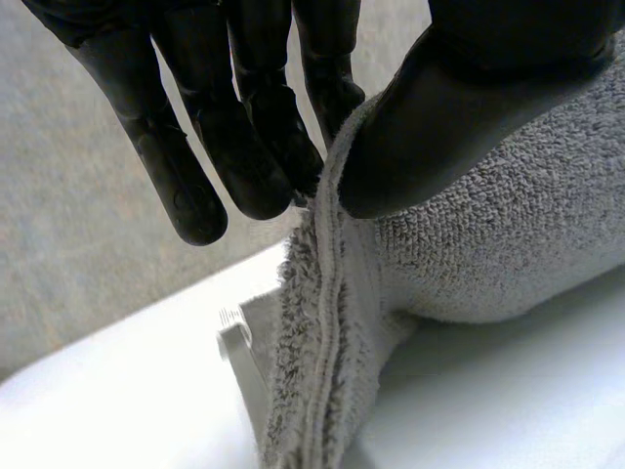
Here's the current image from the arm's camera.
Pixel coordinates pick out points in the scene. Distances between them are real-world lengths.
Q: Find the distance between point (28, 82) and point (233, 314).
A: The distance is about 40.3 centimetres.
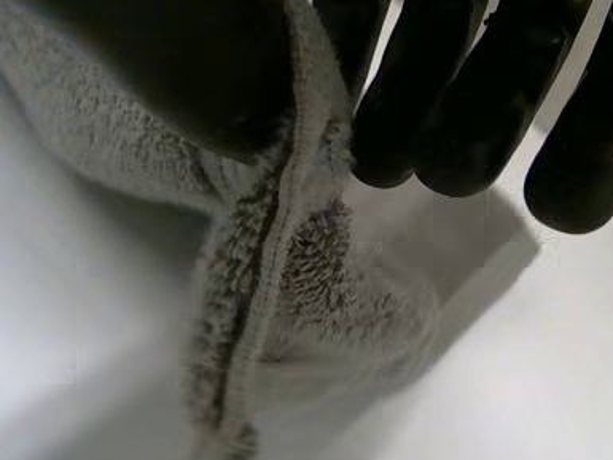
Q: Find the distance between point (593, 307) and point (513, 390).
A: The distance is about 15.3 centimetres.
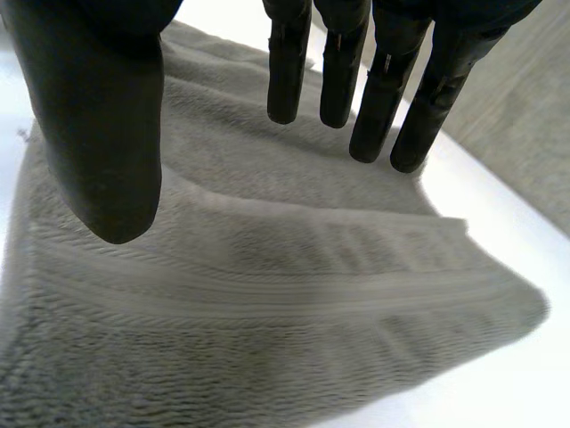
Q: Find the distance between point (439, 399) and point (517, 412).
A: The distance is about 7.8 centimetres.
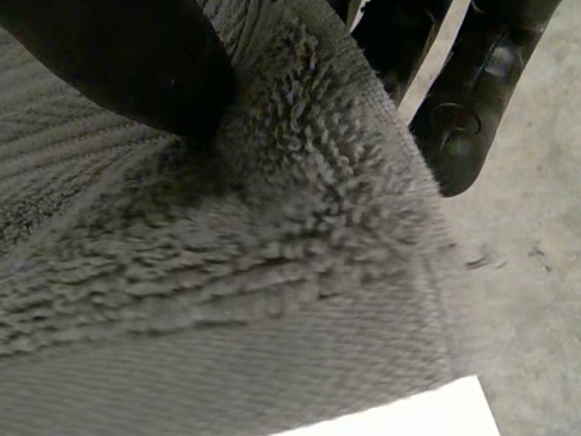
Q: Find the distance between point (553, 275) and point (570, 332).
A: The distance is about 5.8 centimetres.
